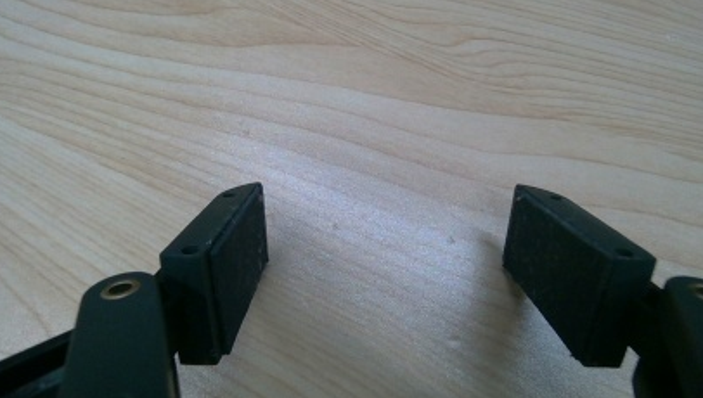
What depth would a depth sensor at the camera report for point (x=496, y=211)?
=> 0.112 metres
Distance of point (x=251, y=385) relative to point (x=189, y=135)?
=> 0.080 metres
What's the camera depth reading for point (x=38, y=12)?
=> 0.156 metres
camera to point (x=251, y=385) distance pls
=> 0.091 metres
What's the z-distance of point (x=205, y=147) from the camera?
=> 0.123 metres
From the camera, how far is point (x=319, y=255)?
=> 0.106 metres
What's the depth to point (x=189, y=135)?
=> 0.126 metres
Estimate the camera's range to point (x=14, y=215).
=> 0.113 metres
